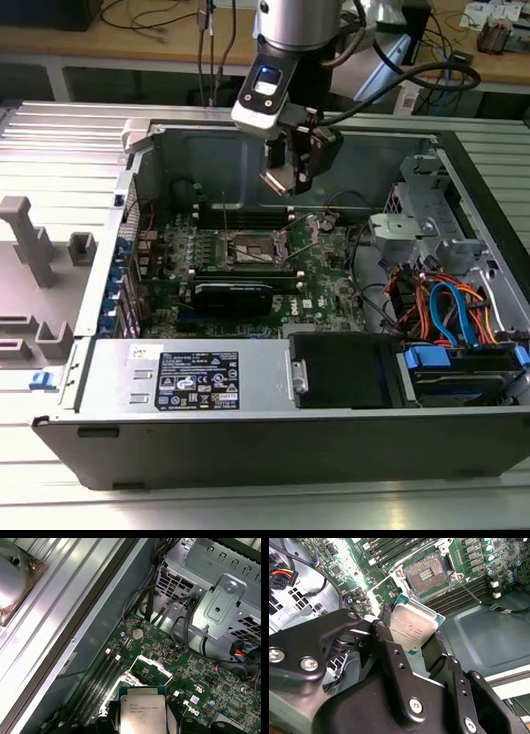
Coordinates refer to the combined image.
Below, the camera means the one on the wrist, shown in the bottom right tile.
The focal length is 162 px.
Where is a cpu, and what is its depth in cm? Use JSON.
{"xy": [412, 631], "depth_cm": 14.7}
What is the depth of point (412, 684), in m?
0.071
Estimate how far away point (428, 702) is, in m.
0.077
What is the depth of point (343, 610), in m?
0.105
